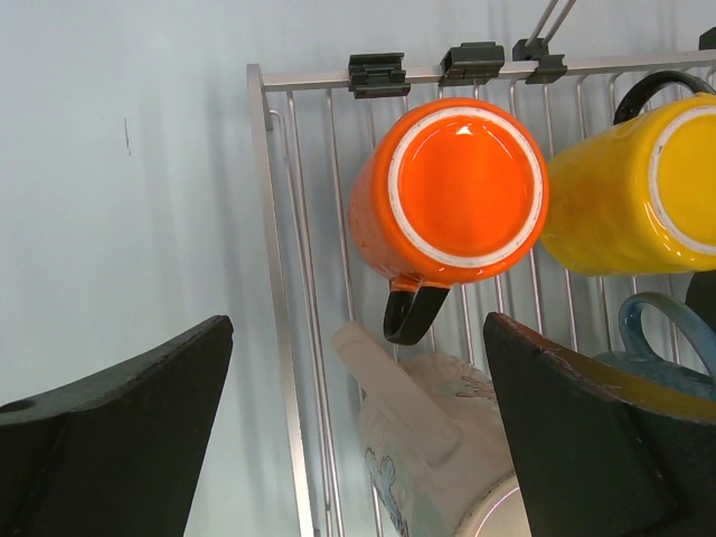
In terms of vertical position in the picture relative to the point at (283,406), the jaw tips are further up.
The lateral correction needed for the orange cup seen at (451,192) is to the right.
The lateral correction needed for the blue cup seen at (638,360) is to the right.
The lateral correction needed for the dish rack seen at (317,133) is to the left.
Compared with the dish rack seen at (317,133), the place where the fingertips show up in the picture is lower.
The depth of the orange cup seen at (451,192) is 191 mm.
